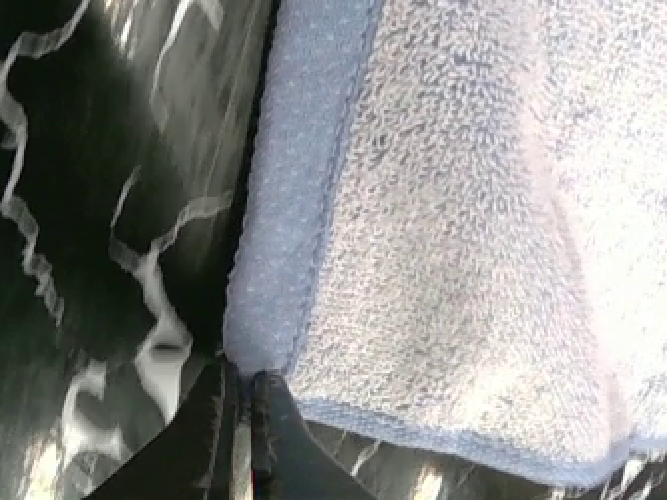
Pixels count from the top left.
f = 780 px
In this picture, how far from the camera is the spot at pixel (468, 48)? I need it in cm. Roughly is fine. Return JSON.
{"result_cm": 14}

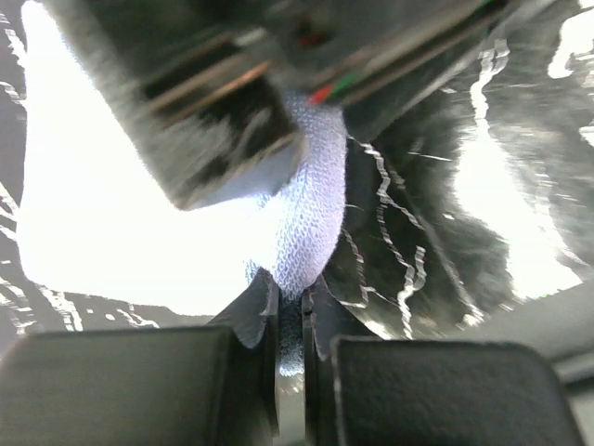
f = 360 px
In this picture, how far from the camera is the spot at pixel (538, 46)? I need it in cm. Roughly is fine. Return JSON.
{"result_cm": 13}

